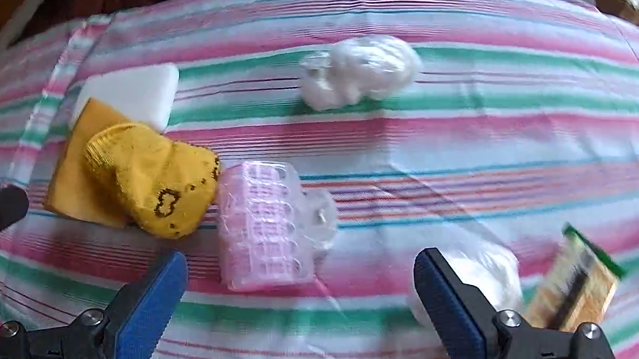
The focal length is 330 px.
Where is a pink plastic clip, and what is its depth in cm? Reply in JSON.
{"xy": [264, 229], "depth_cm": 15.4}
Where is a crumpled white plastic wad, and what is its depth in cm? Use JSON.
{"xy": [359, 74], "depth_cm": 18.7}
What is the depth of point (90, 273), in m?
0.18
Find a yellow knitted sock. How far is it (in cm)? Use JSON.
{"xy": [153, 182], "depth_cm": 14.7}
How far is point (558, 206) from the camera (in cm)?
15.9
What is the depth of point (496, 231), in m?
0.16
